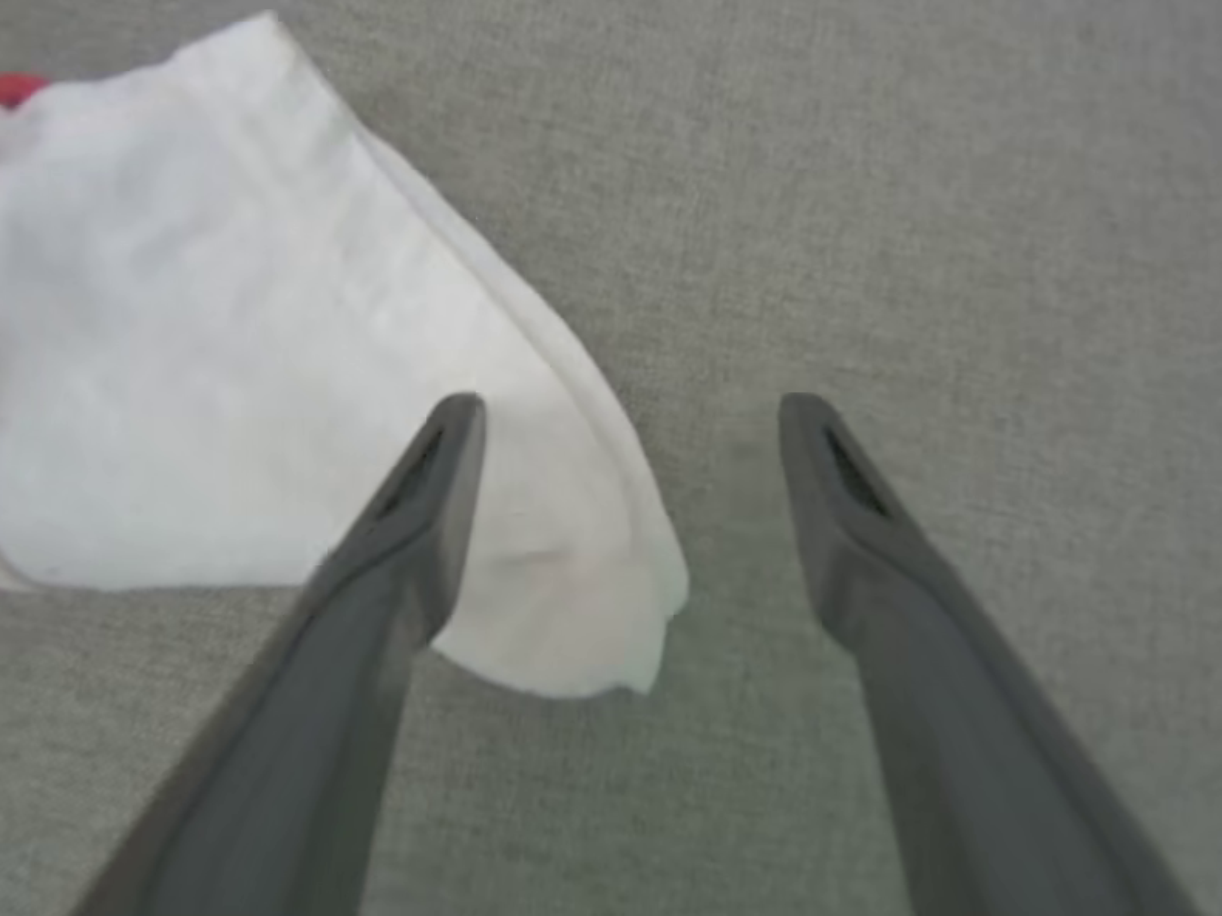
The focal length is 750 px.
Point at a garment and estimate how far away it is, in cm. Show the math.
Pixel: (71, 320)
Edges: (73, 586), (210, 37)
Size in pixels = √((210 - 73)² + (586 - 37)²) = 566 px
Actual size ≈ 8.2 cm
Distance from the camera = focal length · actual size / size in pixels = 750 · 8.2 / 566 = 10.9 cm
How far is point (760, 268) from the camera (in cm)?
15.2
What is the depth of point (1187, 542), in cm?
15.4
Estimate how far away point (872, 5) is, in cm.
17.7
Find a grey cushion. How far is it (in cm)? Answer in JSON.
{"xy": [950, 122], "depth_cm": 17.1}
